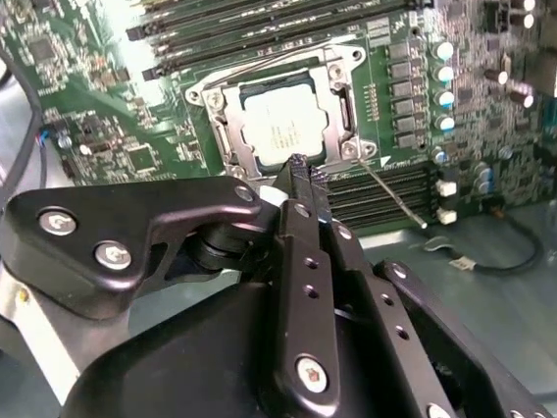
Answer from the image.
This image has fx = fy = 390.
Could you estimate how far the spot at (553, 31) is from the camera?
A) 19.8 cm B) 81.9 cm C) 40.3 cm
A
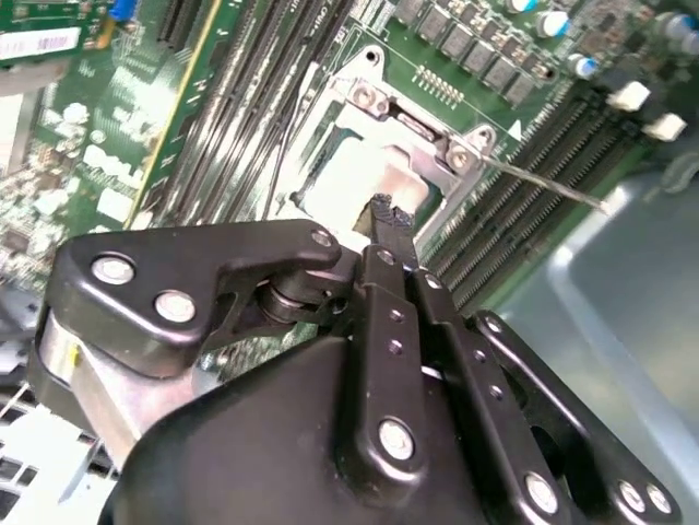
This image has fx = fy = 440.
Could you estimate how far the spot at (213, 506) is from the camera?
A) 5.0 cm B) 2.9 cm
A
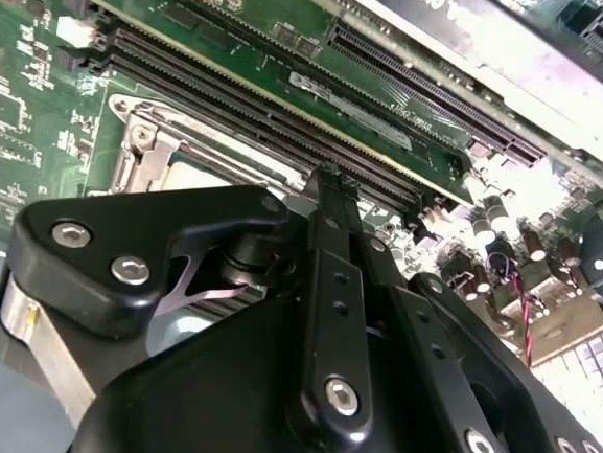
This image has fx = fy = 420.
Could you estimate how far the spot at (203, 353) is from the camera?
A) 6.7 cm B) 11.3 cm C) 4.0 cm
A
